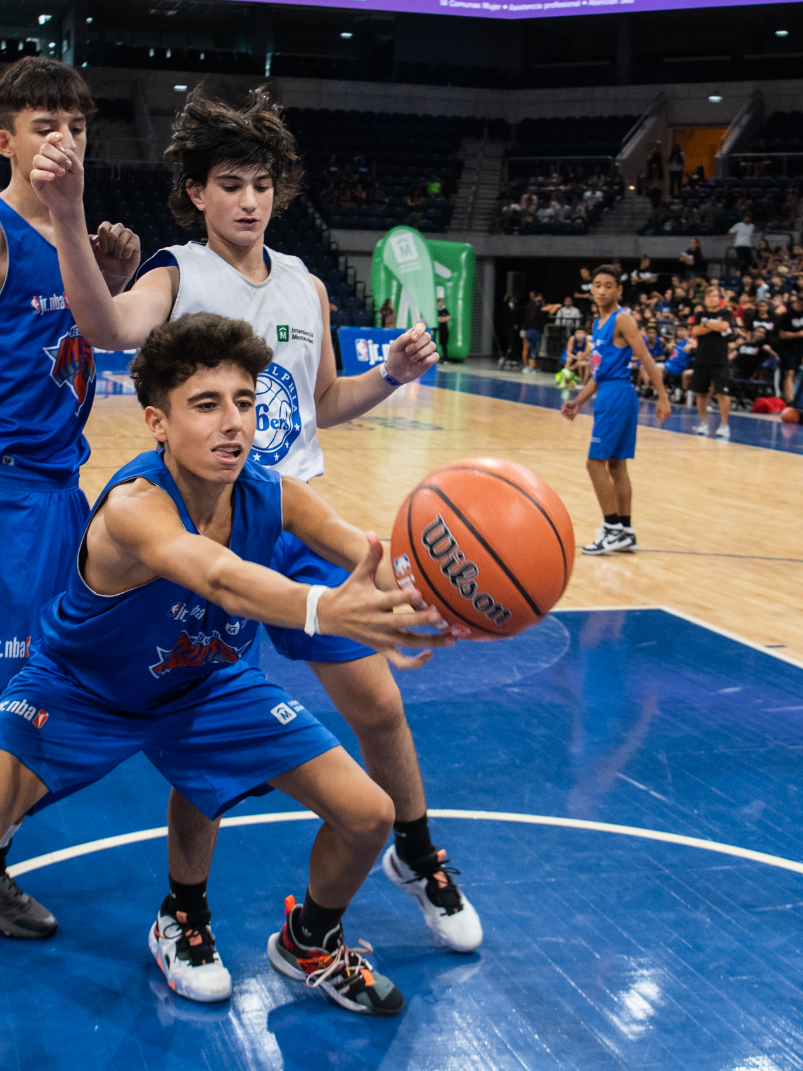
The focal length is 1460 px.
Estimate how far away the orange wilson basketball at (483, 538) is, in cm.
229.7
